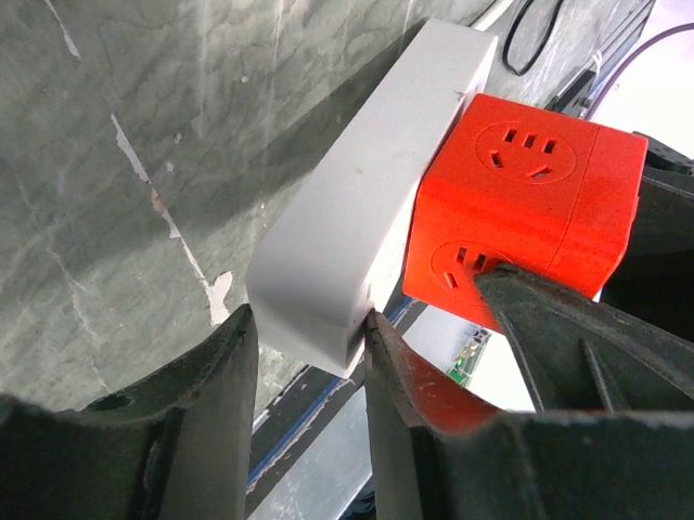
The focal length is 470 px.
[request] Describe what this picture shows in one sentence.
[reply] Dark gripper fingers are around a long white block-like object beside a cube-shaped power socket, with a grey, marble-patterned surface behind them.
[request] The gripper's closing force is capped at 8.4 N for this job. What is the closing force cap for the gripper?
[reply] 8.4 N
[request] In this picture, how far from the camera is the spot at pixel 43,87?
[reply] 10.3cm
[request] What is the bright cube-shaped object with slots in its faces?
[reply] It is a power socket adapter.
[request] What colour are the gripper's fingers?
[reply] Mostly black or dark grey
